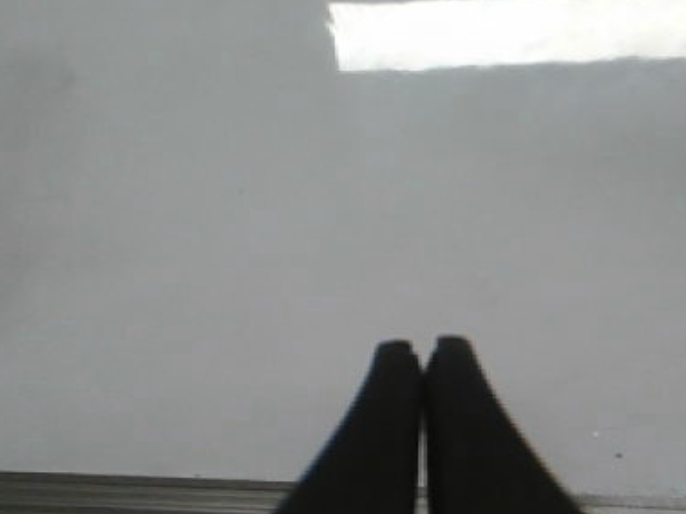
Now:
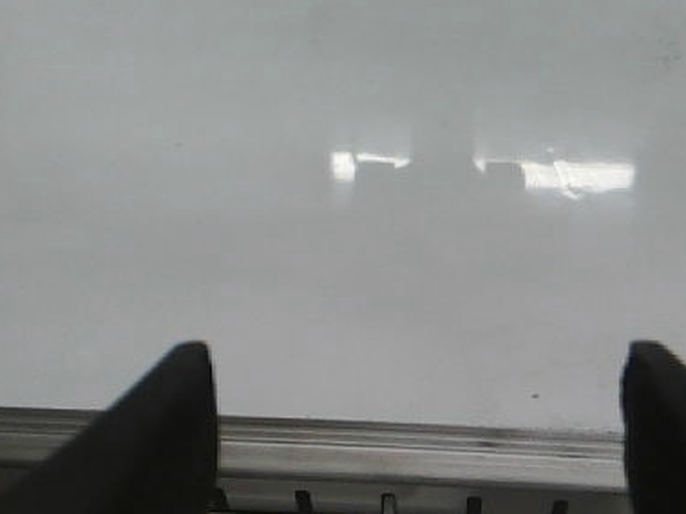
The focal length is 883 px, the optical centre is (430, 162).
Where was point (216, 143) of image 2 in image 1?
[285, 191]
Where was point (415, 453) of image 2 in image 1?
out of view
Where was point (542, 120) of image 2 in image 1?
[603, 159]
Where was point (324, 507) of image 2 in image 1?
out of view
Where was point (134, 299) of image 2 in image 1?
[191, 348]
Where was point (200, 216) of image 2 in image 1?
[264, 261]
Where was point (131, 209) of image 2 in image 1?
[198, 255]
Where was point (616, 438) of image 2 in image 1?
out of view
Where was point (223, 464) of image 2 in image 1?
on the gripper
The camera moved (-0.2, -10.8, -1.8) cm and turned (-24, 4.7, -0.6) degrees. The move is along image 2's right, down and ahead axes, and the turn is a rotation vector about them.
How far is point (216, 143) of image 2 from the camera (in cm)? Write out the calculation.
In image 1: (285, 191)
Lens distortion: small
Without the rotation = (285, 191) rotated by (24, -4.7, 0.6) degrees = (195, -202)
Parallax in y = -202 - 143 = -345 px
Pixels from centre = -202 - 162 = -364 px
Depth = (focal length * move down - pixels from centre * move ahead) / parallax = (883 * (-10.8) - (-364) * (-1.8)) / (-345) = (-9536.4 - 655.2) / (-345) = -10191.6 / (-345) = 29.5 cm
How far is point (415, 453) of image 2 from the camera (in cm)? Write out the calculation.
In image 1: out of view, so can't triangulate
Estimated depth ~ 30.2 cm
